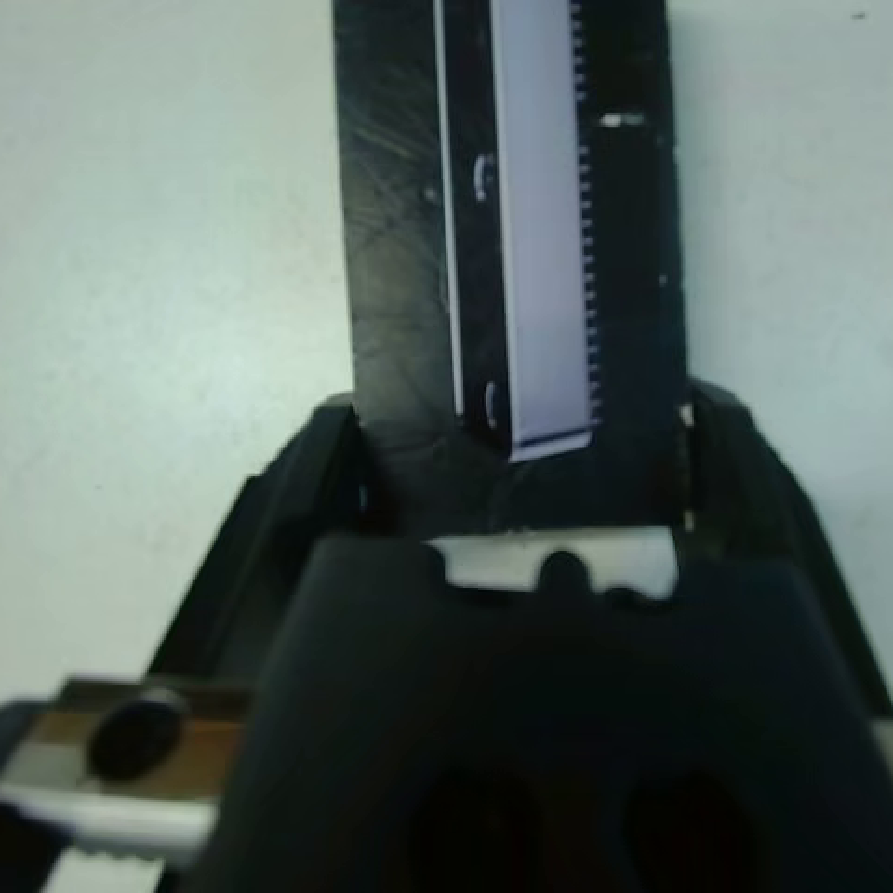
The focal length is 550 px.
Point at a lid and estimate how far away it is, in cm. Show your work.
Location: (536, 224)
Endpoints: (346, 273), (680, 253)
Size in pixels = sqrt((680 - 346)^2 + (273 - 253)^2) = 335 px
Real size: about 5.8 cm
Depth = focal length * real size / size in pixels = 550 * 5.8 / 335 = 9.5 cm
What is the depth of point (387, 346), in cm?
9.5
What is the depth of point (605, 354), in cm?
9.5
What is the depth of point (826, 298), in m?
0.113
